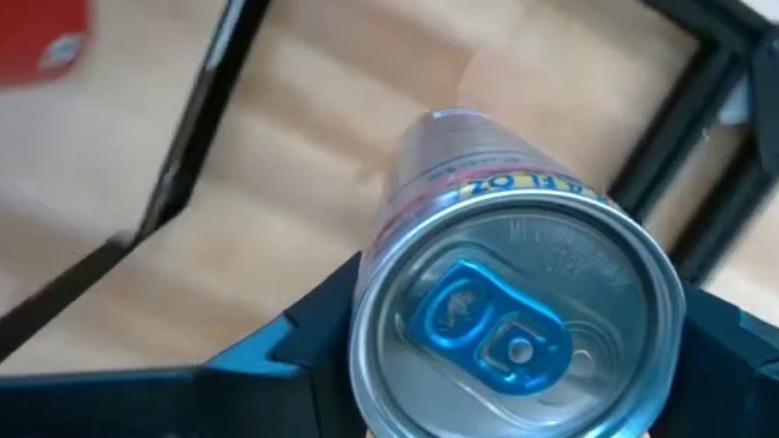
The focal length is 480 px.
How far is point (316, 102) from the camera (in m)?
0.240
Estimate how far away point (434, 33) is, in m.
0.235
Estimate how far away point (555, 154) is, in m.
0.262
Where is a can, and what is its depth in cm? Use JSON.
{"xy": [517, 322], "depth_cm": 7.3}
